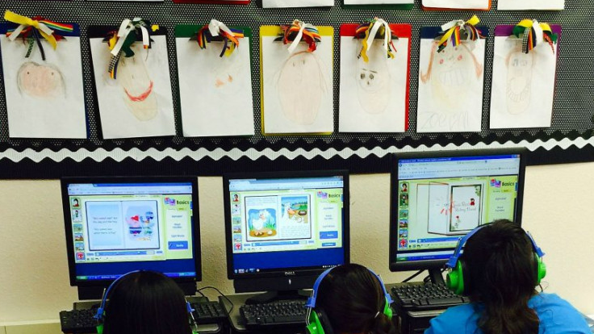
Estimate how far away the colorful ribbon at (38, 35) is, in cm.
226.6
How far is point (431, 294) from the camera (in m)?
2.28
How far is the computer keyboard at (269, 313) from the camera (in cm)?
215.6
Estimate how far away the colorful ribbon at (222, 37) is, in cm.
235.7
